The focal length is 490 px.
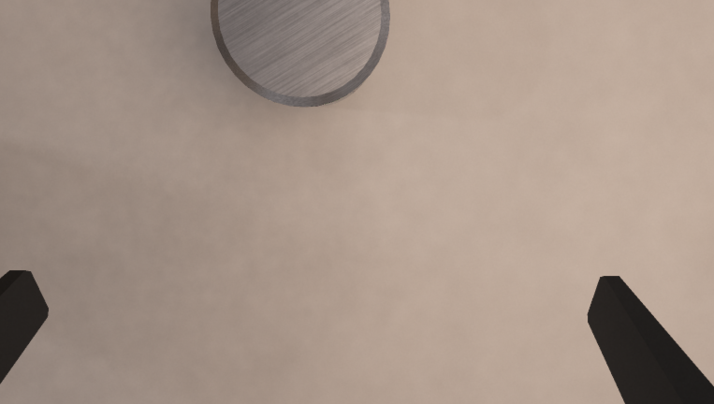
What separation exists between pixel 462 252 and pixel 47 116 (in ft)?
0.922

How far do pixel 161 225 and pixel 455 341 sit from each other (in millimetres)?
216

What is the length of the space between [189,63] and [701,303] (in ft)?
1.274

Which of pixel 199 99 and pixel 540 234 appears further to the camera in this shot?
pixel 540 234

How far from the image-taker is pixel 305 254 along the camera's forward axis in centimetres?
33.3

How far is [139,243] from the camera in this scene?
32.9cm

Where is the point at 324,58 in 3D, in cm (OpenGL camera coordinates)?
(-1.4, 5.9, -20.3)

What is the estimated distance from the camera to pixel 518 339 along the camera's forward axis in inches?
13.77

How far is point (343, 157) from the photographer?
12.64 inches

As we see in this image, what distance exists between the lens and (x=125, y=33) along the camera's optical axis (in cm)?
30.3

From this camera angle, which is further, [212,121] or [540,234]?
[540,234]

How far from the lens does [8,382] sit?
1.132 feet

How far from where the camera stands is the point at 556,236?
335mm

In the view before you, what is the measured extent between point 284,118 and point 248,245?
8.8cm

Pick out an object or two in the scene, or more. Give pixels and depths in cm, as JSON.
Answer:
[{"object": "can", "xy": [300, 31], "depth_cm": 20.0}]

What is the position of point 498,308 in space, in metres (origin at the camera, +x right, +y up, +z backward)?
(0.099, -0.075, -0.345)

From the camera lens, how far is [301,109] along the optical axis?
1.032 feet
